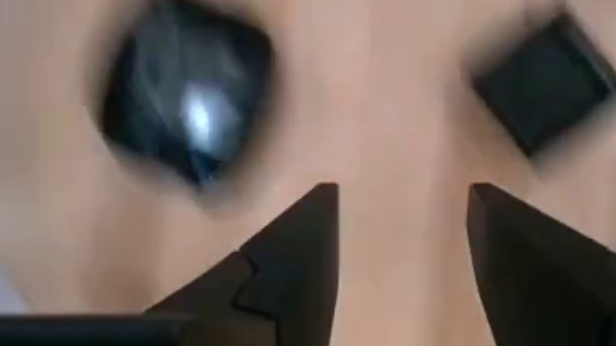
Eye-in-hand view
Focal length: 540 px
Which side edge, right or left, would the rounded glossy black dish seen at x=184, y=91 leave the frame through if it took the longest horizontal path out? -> right
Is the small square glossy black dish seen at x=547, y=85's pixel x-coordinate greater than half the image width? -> yes
